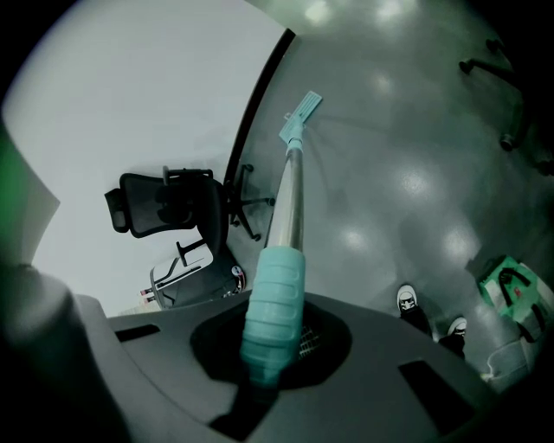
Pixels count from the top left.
Point (x=233, y=129) sits 93.8 cm from the camera.
Between point (x=390, y=231) and point (x=245, y=154), the one lying at greater depth is point (x=245, y=154).
The distance of point (x=215, y=105) from point (x=390, y=231) is about 134.8 cm.
